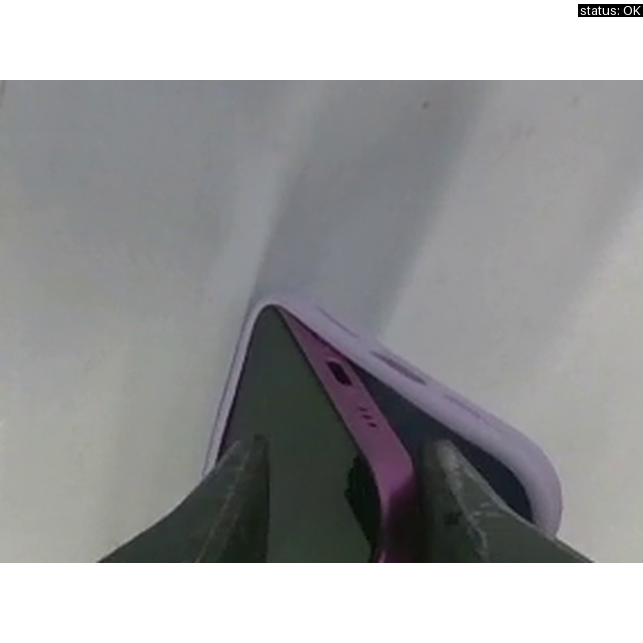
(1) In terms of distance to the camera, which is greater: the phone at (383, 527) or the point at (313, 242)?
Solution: The point at (313, 242).
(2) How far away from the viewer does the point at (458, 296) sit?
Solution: 21.4 cm.
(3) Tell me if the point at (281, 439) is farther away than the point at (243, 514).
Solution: Yes.
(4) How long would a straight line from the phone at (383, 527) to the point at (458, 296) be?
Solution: 9.9 cm.
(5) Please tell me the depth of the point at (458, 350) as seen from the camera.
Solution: 22.4 cm.
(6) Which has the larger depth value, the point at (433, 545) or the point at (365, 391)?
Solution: The point at (365, 391).
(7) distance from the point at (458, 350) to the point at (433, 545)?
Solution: 11.5 cm.
